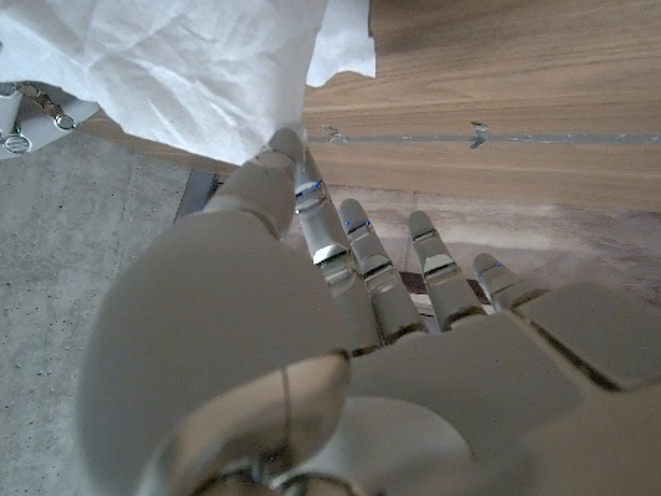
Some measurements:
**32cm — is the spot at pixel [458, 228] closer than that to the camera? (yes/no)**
No

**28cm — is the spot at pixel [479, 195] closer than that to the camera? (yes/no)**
No

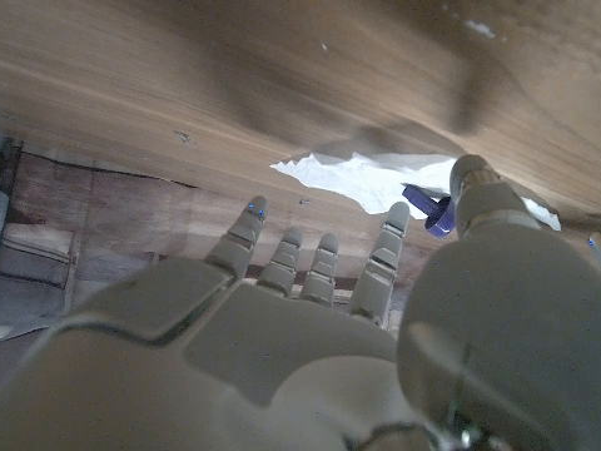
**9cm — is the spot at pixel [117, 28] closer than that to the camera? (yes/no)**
No

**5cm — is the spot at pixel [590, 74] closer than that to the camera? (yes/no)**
No

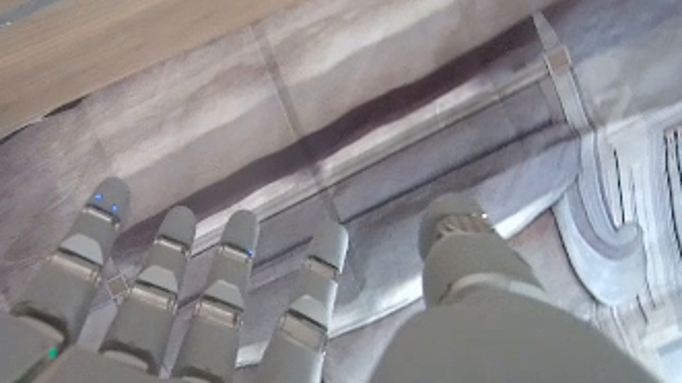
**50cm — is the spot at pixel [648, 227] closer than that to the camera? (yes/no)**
No

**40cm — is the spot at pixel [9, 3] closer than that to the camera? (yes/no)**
Yes

